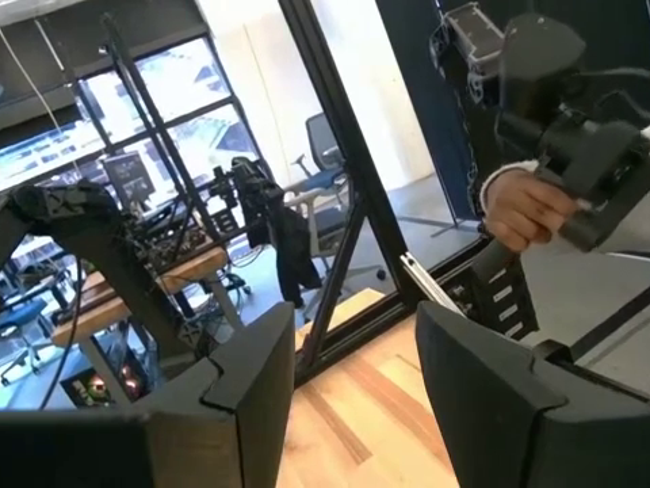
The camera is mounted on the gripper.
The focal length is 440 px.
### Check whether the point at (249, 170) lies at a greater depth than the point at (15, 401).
No

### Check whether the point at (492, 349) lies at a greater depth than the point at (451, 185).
No

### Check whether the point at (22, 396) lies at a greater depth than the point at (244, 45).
No

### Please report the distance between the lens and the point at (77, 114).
420 centimetres

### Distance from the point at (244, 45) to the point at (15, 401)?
384 centimetres

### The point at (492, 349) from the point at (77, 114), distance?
495 centimetres

